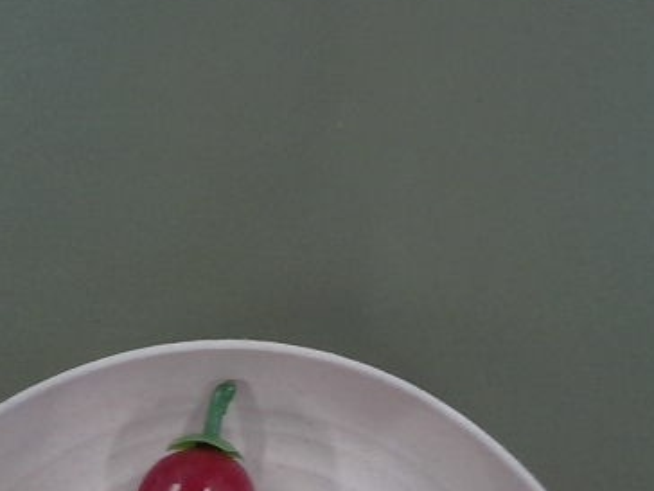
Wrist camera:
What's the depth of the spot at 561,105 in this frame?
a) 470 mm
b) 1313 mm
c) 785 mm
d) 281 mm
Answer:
d
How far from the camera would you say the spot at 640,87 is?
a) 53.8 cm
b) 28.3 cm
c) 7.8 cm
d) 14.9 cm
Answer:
b
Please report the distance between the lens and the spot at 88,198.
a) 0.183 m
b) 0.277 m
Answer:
b
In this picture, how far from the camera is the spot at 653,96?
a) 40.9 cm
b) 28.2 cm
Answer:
b
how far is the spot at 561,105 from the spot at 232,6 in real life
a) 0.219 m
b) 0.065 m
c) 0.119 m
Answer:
c
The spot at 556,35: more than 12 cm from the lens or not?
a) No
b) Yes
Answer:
b
